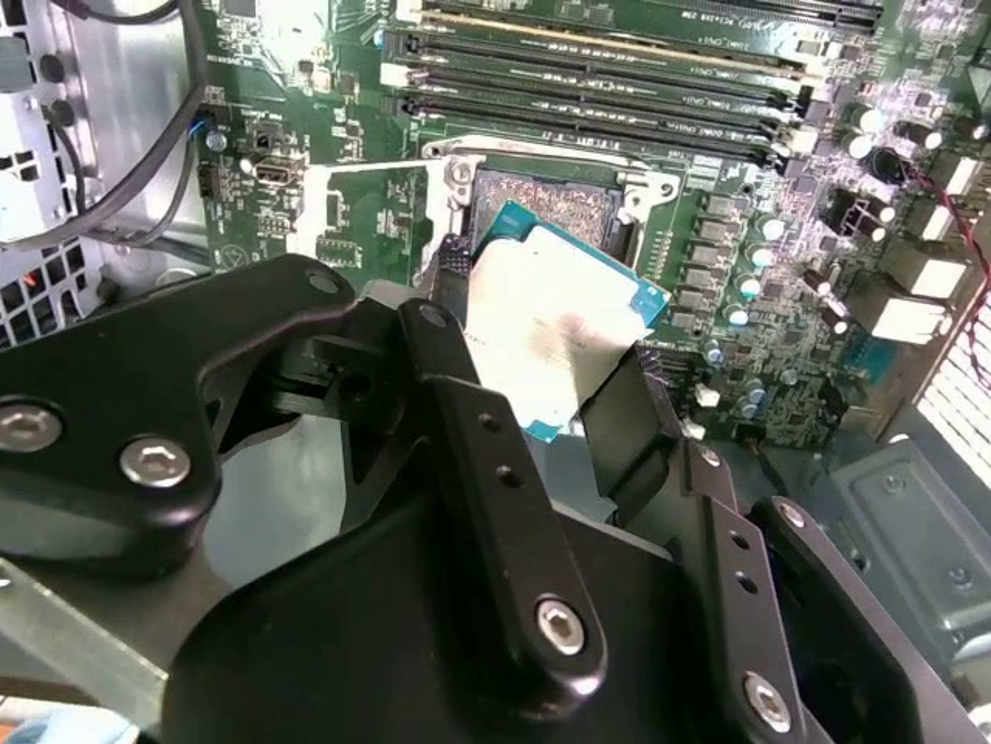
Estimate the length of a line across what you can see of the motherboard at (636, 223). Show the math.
Physical size ≈ 30.4 cm
Edges: (208, 223), (962, 223)
Size in the image = 962 − 208 = 754 px
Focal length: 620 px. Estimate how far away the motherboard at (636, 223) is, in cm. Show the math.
Distance from the camera = focal length × physical size / size in the image = 620 × 30.4 / 754 = 25.0 cm
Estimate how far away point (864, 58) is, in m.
0.218
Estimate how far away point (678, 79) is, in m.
0.224
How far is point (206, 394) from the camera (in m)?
0.079
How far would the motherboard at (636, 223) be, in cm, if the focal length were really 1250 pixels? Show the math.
Distance from the camera = focal length × physical size / size in the image = 1250 × 30.4 / 754 = 50.4 cm
